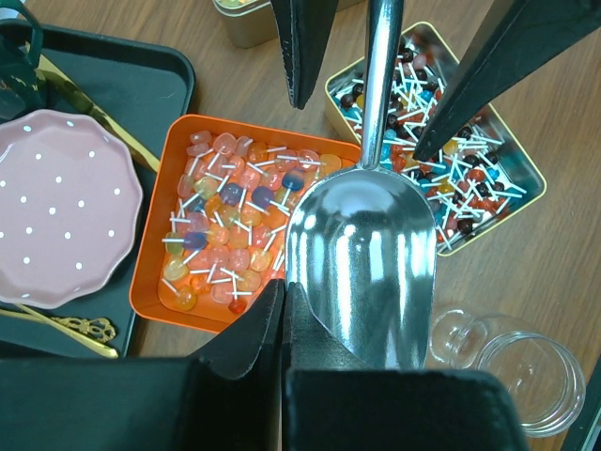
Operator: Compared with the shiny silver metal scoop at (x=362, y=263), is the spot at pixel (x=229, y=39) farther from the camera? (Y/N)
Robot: Y
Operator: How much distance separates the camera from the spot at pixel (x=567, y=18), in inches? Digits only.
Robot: 3.0
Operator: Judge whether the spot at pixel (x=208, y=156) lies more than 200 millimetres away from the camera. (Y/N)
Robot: Y
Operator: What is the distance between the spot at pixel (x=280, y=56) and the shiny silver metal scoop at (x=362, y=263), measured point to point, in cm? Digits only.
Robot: 30.8
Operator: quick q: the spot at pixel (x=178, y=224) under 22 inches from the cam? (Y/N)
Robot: Y
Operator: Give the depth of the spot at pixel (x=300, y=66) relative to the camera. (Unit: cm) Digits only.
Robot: 12.8
